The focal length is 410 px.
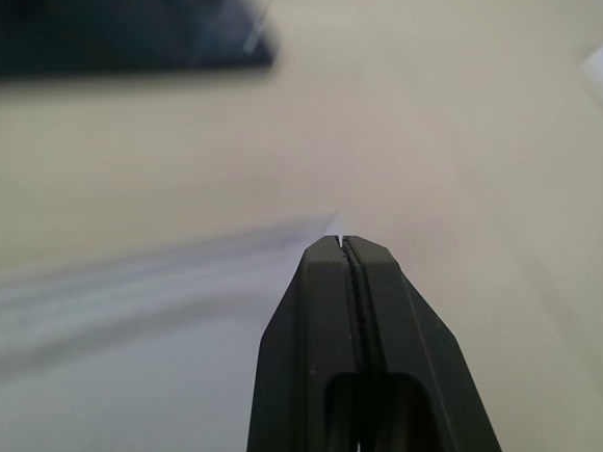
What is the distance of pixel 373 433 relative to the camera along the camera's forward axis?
6.3cm

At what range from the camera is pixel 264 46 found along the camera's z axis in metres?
0.21

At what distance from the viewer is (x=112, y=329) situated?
0.434ft

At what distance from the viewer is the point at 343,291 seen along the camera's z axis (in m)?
0.07

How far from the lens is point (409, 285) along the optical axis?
73mm

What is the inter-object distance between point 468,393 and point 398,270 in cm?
2.3

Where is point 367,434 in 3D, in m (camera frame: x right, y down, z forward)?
(0.010, 0.032, 0.063)

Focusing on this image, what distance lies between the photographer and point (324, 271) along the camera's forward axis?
0.07 metres

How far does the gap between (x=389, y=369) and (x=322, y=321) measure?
0.01 m

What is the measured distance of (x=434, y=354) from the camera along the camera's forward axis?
0.203 ft

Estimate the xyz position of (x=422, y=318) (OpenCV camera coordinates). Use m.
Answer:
(0.020, 0.015, 0.067)

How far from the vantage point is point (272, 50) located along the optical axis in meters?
0.22

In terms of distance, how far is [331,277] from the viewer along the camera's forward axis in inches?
2.83

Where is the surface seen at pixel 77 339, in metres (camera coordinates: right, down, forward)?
(-0.070, 0.036, 0.128)
